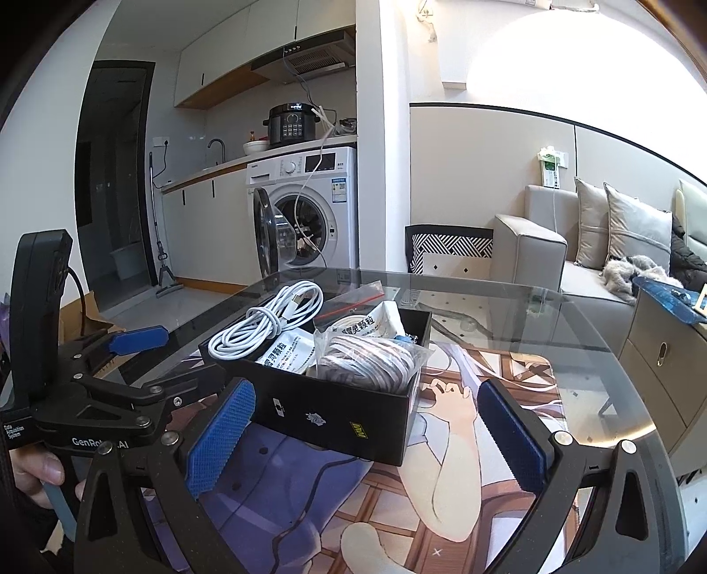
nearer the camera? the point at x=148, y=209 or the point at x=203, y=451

the point at x=203, y=451

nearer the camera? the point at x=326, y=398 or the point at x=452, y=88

the point at x=326, y=398

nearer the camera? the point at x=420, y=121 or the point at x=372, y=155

the point at x=372, y=155

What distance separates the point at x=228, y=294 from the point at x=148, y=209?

around 107.9 cm

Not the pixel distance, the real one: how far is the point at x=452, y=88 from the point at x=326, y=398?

around 181.8 cm

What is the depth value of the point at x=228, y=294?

around 176.4 cm

